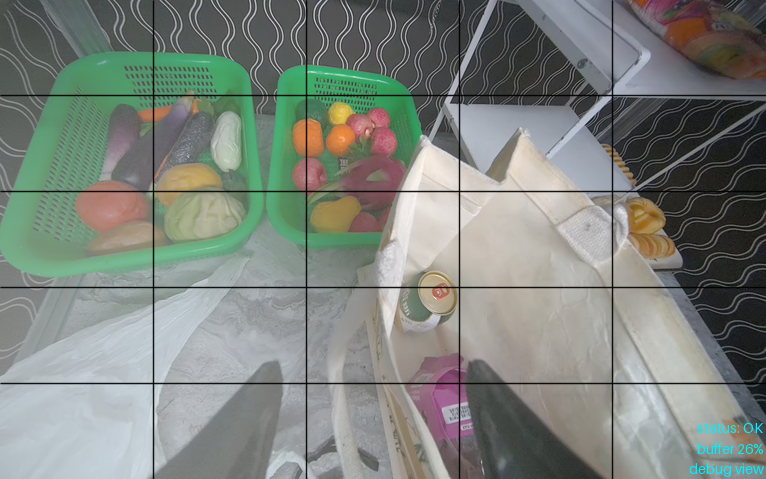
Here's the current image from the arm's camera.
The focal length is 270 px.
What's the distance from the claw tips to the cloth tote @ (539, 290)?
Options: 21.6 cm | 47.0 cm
21.6 cm

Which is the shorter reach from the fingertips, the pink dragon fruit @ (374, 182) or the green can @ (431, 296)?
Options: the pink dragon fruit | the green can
the green can

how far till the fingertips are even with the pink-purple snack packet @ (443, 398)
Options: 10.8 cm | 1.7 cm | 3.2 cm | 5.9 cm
10.8 cm

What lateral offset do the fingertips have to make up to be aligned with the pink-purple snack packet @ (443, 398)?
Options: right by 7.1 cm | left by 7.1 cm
right by 7.1 cm

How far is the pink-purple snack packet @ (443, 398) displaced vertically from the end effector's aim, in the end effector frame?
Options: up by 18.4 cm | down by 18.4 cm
down by 18.4 cm

